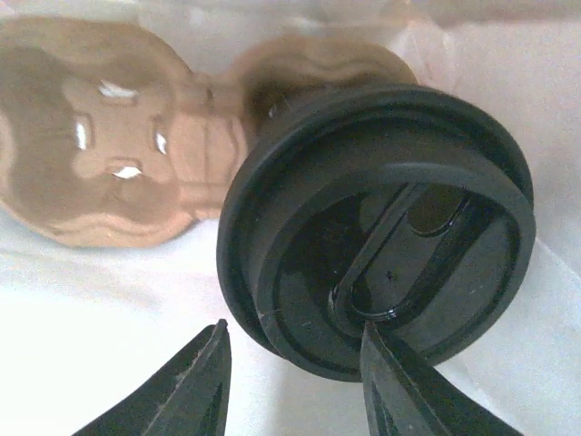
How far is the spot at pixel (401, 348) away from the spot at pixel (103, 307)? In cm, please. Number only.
16.6

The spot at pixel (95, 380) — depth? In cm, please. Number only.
17.0

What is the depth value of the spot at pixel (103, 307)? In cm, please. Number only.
18.7

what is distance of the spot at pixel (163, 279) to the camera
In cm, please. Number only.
19.7

